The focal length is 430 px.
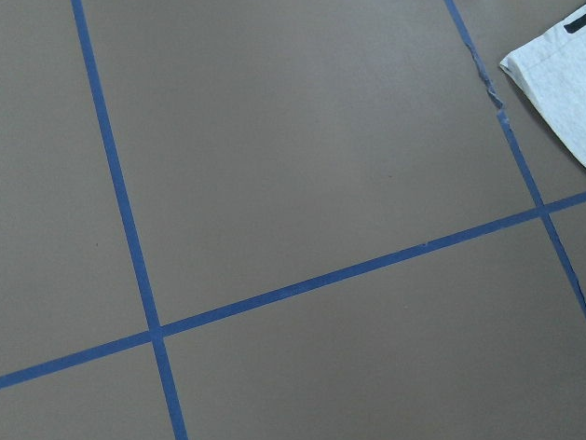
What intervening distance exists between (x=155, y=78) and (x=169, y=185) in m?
0.116

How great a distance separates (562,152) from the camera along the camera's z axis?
1.542 feet

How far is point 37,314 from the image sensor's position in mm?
381

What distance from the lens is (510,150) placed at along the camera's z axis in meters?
0.464

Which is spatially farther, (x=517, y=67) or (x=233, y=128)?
(x=517, y=67)

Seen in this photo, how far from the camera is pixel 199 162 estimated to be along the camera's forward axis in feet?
1.404

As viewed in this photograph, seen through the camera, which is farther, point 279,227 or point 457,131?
point 457,131

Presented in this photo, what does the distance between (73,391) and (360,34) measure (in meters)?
0.452

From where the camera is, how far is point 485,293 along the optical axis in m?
0.425

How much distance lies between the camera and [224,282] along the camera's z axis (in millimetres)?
403

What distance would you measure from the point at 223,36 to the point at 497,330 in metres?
0.408

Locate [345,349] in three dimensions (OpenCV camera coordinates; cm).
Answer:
(4.8, 11.9, 40.0)

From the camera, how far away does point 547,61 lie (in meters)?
0.492

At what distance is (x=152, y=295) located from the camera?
0.394m

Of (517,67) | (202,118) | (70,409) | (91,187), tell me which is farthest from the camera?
(517,67)

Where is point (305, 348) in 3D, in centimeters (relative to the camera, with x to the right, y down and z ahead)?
(1.1, 11.7, 39.6)

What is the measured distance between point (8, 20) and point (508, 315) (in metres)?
0.584

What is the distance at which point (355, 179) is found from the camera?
1.442 ft

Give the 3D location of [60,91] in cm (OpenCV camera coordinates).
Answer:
(-23.2, -12.8, 43.1)

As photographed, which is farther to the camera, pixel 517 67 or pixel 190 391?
pixel 517 67

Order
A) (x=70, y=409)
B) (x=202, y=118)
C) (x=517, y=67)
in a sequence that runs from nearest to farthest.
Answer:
(x=70, y=409) → (x=202, y=118) → (x=517, y=67)

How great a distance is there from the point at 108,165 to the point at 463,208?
13.99 inches

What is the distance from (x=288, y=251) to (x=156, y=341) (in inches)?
5.66
